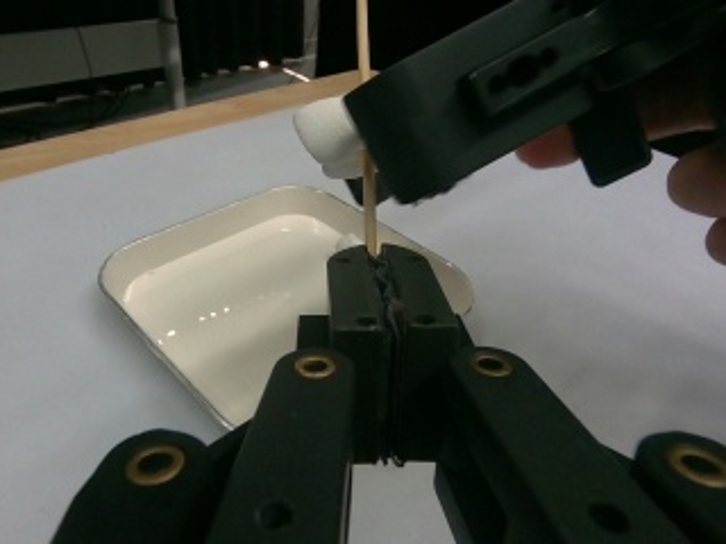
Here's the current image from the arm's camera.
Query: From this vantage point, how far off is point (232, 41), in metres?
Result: 2.212 metres
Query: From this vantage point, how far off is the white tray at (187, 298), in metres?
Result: 0.252 metres
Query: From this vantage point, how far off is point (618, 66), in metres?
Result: 0.090 metres
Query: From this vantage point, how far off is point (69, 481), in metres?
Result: 0.172 metres
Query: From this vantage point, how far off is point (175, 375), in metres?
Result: 0.194 metres
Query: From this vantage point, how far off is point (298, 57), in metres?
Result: 2.532 metres
